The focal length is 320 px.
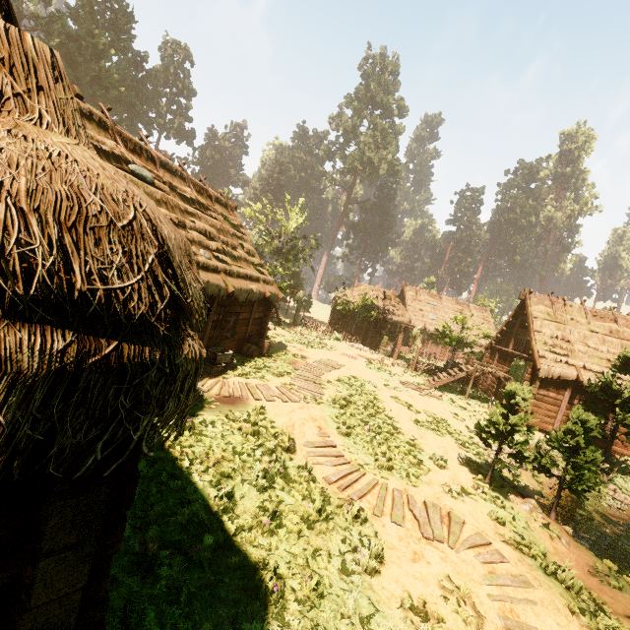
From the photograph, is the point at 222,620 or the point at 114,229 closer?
the point at 114,229

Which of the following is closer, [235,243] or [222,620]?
[222,620]

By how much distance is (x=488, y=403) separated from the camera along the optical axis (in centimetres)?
2066

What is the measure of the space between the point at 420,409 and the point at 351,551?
432 inches

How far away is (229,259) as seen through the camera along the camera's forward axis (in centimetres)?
1378

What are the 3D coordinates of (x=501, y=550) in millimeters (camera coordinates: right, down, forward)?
(4587, 5797, 7746)

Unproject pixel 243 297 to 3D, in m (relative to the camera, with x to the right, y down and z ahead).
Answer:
(-3.24, -0.78, 14.31)

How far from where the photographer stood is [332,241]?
7081 cm

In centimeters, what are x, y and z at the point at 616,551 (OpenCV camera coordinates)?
(1058, 830, 1105)

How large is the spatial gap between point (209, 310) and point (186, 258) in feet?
1.61

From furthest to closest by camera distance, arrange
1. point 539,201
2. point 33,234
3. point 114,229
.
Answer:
point 539,201
point 114,229
point 33,234

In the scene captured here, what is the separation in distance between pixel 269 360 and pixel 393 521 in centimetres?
1019

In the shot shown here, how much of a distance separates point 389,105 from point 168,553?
78.0m

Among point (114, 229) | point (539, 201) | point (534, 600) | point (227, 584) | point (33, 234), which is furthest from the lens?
point (539, 201)

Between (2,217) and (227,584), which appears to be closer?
(2,217)

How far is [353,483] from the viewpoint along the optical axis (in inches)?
339

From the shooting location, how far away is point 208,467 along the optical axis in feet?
21.8

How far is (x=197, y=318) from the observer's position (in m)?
2.12

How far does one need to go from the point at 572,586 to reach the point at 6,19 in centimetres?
1259

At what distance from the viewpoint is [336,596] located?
16.8ft

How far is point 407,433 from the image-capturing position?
502 inches

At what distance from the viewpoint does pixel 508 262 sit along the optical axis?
72.4 m

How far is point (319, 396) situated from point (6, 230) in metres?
12.6
